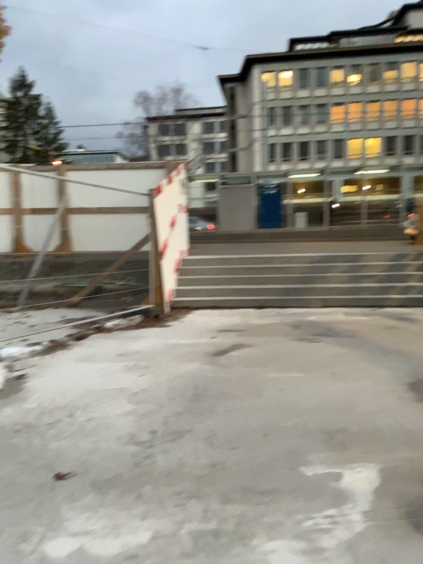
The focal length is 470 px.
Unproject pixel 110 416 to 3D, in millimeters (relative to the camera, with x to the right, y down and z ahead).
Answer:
(-753, 1055, 3512)

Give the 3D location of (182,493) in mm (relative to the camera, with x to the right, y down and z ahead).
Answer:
(-149, 1173, 2523)

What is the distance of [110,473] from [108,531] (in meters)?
0.52

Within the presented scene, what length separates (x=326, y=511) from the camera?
92.0 inches

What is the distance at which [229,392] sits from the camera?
12.8ft

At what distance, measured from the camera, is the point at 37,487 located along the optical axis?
2.63m

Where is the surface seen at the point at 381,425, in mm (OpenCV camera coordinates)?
(1177, 1031, 3232)

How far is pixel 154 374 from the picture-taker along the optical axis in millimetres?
4379

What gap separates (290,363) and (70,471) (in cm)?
242

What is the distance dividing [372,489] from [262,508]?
2.03ft

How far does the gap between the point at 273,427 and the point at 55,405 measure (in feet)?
5.75

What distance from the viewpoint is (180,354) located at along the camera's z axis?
497cm

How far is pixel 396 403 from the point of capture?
3.58m

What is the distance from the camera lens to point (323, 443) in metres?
3.02

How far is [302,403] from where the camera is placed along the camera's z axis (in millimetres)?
3639

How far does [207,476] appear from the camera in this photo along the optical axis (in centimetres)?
269
